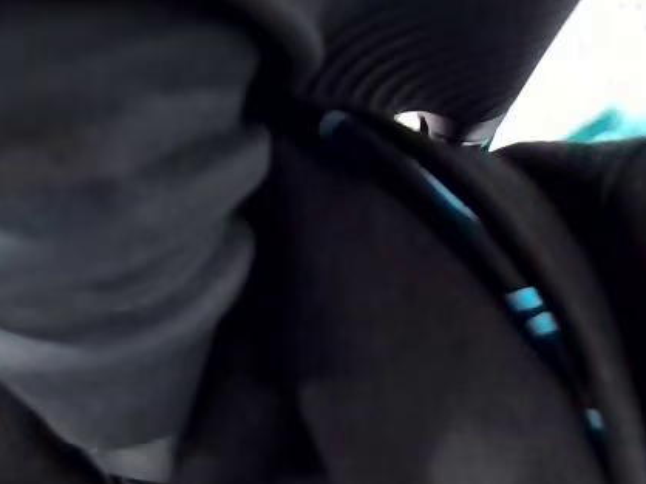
> Camera distance of the spot at pixel <377, 44>?
7.7 cm
> Estimate depth: the spot at pixel <433, 36>.
8.1 cm
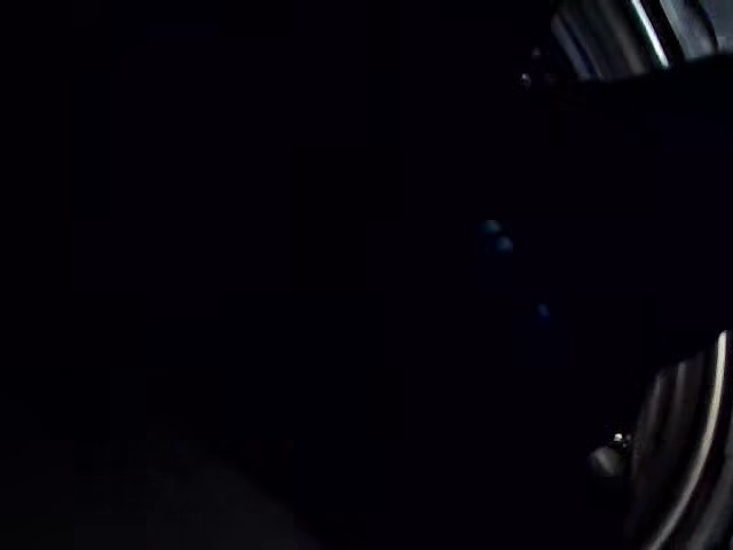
> Camera distance of the spot at pixel <113, 495>?
5.3 cm
> Estimate depth: the spot at pixel <251, 487>.
6.4 cm
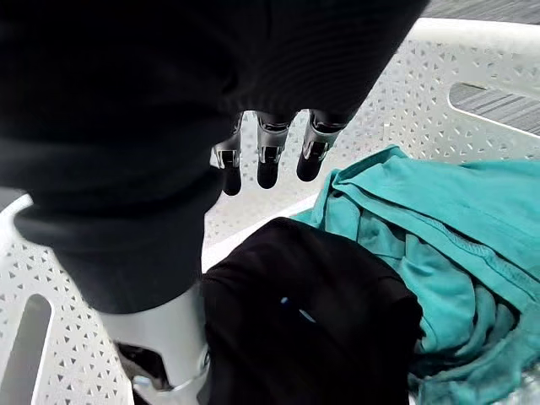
> Camera distance of the spot at pixel <194, 236>?
5.9 cm
> Estimate depth: the spot at pixel <163, 386>.
7.0 cm
